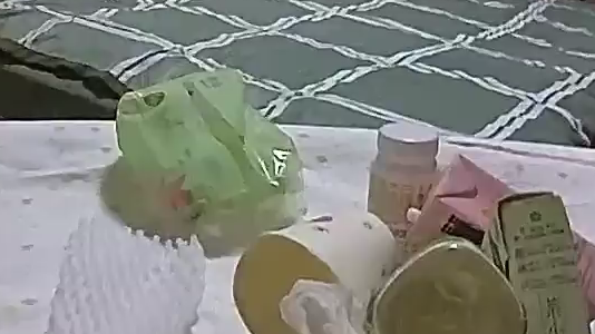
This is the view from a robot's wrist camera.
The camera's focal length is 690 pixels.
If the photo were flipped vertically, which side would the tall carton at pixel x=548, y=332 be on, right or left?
right
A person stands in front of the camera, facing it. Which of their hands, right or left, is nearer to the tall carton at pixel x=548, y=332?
left
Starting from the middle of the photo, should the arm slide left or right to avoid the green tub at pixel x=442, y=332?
left
